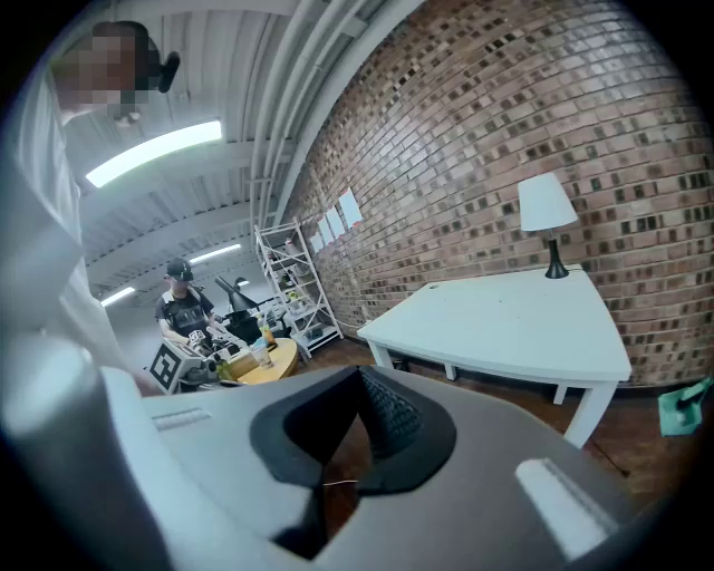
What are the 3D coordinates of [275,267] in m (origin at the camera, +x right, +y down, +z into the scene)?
(-1.217, -0.256, 2.305)

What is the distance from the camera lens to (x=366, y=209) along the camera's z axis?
4.115ft

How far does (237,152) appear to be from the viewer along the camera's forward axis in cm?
146.9

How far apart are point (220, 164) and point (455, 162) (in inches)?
96.70

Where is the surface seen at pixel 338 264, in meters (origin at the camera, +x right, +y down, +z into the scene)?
(-0.231, -0.228, 1.923)

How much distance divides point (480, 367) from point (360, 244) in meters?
1.30

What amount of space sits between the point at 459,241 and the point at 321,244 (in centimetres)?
162.3

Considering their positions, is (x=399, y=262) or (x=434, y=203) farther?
(x=399, y=262)

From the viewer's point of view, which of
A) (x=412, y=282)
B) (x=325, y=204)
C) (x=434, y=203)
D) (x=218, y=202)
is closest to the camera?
(x=434, y=203)

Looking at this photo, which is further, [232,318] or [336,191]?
[232,318]

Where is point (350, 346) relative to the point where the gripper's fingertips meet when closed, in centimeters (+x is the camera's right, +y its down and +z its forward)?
(-10.4, 82.8, 221.8)

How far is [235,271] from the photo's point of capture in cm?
369.0

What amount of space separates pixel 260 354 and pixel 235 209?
3.52m

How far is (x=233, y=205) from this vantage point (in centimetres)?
280.4

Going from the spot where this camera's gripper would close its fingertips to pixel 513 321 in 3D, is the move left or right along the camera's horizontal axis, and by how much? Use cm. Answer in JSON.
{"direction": "right", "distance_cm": 42.2}

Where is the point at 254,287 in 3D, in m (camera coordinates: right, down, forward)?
(-2.630, 0.064, 3.893)

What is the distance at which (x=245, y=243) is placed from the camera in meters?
3.82

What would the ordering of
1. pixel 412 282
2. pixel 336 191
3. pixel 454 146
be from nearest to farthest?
pixel 454 146
pixel 412 282
pixel 336 191

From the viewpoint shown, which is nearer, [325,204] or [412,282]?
[412,282]

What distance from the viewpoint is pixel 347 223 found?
59.45 inches

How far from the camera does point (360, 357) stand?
195.2 centimetres

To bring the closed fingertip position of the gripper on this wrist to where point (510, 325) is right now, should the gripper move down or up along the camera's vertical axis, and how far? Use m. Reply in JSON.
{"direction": "down", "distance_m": 0.053}

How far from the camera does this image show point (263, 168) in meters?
1.90

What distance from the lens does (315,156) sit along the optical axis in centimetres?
150.3

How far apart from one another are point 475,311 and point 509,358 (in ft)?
0.84

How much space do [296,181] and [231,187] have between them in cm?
139.9

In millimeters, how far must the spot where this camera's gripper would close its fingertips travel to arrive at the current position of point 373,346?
674
